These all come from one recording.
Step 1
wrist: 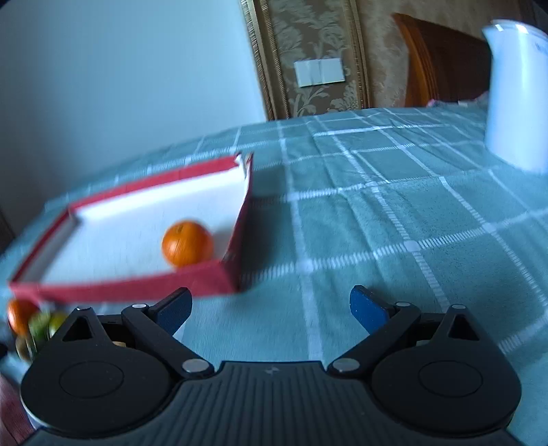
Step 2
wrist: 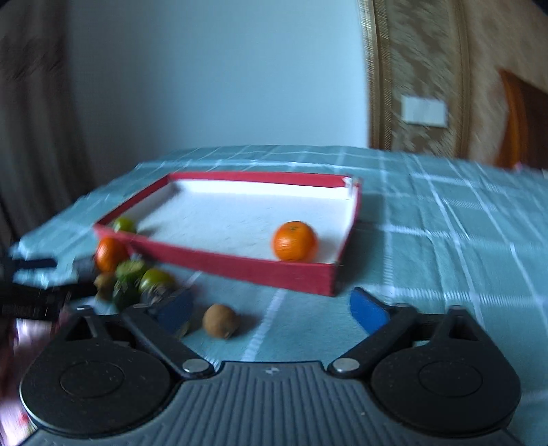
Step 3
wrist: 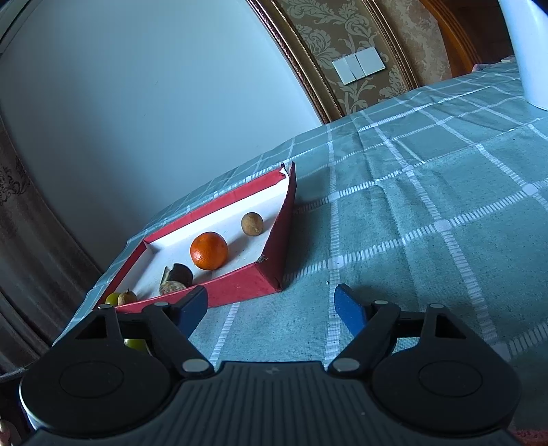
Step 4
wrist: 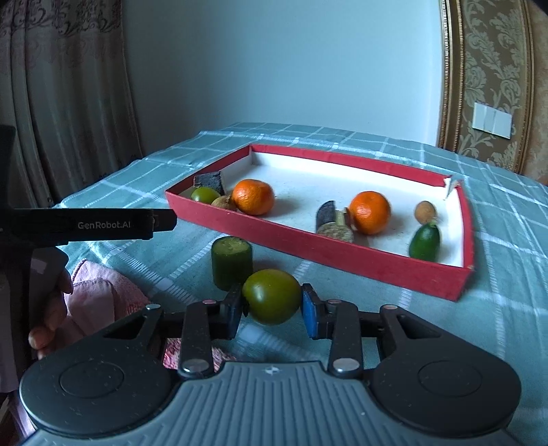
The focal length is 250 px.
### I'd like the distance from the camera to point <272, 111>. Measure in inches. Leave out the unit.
33.8

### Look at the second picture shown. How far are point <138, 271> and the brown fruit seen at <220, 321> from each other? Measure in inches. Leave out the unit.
3.9

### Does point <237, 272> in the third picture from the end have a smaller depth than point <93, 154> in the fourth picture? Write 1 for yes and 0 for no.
1

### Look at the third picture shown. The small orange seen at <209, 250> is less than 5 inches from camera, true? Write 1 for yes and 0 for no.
0

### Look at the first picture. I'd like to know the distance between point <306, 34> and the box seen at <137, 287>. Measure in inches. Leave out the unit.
34.0

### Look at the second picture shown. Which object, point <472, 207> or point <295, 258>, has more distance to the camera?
point <472, 207>

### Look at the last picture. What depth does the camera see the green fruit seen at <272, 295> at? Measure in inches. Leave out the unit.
4.8

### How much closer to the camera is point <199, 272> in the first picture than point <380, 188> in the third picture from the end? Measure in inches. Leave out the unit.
8.8

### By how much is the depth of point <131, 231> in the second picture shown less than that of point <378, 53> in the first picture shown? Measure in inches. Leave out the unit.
19.3

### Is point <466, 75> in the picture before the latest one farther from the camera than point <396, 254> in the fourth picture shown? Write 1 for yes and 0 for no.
1

